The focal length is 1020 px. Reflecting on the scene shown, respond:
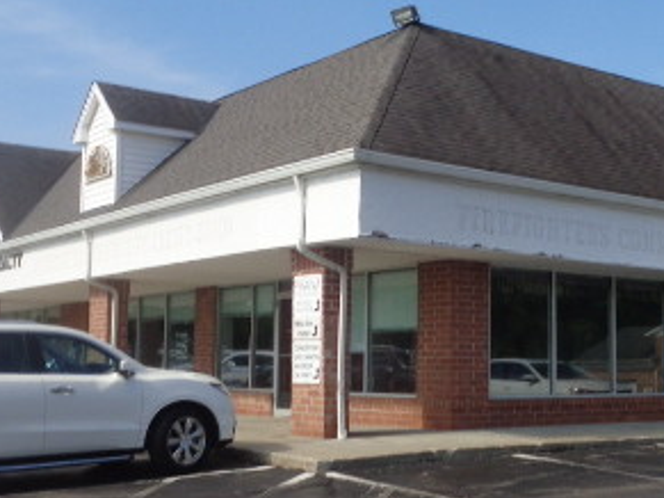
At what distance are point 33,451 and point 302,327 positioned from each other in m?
4.74

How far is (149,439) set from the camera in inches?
460

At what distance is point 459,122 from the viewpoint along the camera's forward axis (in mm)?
15474

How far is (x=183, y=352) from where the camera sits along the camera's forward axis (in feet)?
75.6

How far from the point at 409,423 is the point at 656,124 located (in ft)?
27.1

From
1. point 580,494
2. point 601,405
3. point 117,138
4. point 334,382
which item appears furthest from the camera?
point 117,138

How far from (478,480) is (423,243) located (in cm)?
394

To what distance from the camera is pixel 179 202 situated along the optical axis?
56.6ft

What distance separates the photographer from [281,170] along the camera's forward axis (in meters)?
14.6

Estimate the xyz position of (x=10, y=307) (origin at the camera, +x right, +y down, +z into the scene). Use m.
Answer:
(-8.63, 1.62, 29.09)

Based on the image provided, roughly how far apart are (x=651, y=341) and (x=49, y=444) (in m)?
11.2

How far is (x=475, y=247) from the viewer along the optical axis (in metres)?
14.3

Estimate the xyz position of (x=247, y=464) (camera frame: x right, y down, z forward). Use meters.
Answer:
(-1.01, 2.63, 12.56)

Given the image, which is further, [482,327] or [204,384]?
[482,327]

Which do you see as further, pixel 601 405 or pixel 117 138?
pixel 117 138

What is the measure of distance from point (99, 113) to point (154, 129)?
1575 mm

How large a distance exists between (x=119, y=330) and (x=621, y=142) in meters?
10.2

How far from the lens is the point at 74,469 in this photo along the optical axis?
41.5 ft

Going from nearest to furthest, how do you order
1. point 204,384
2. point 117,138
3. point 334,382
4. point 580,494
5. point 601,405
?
1. point 580,494
2. point 204,384
3. point 334,382
4. point 601,405
5. point 117,138

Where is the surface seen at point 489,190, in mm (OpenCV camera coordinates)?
(2259, -838, 14502)

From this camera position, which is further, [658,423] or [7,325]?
[658,423]

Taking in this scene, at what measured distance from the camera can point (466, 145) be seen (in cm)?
1486

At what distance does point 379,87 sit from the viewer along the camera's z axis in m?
15.7
